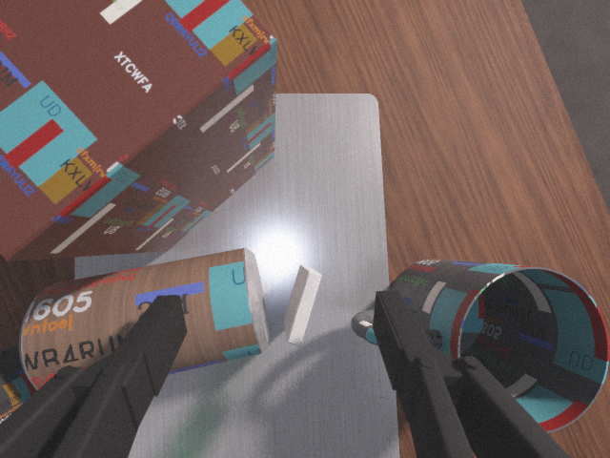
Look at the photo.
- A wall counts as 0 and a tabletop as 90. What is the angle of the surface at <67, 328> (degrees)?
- 74°
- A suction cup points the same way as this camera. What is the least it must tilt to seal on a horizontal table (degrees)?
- 7°
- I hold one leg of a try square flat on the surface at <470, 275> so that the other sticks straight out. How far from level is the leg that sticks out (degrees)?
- 0°
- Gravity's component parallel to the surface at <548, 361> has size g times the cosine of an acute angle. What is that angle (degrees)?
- 0°
